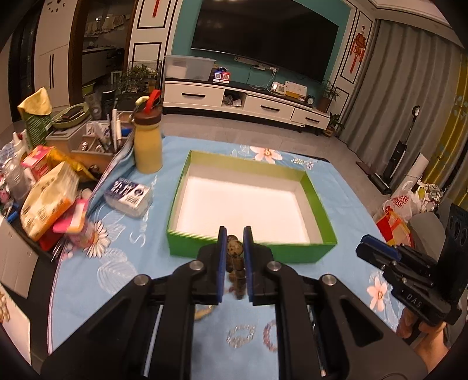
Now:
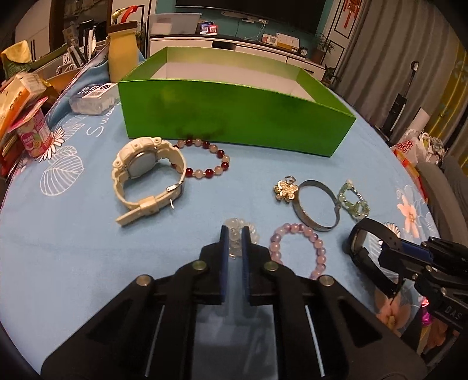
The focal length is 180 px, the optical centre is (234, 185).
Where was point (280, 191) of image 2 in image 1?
hidden
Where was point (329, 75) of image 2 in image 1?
[333, 123]
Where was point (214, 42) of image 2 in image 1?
[226, 91]
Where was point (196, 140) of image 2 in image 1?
hidden
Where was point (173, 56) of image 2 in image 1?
[195, 160]
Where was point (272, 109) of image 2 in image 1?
[274, 251]
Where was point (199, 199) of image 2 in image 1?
[225, 307]
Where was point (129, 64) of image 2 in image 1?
[154, 155]
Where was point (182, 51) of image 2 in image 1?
[204, 156]
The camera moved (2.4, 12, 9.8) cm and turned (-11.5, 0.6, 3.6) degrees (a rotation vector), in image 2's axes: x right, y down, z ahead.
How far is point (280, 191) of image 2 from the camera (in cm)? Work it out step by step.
Match in image 1: hidden, so can't triangulate
Depth by eye ≈ 16.4 cm
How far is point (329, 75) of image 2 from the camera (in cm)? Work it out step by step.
Match in image 1: (333, 123)
Lens distortion: too large to triangulate
Depth by eye ≈ 199.2 cm
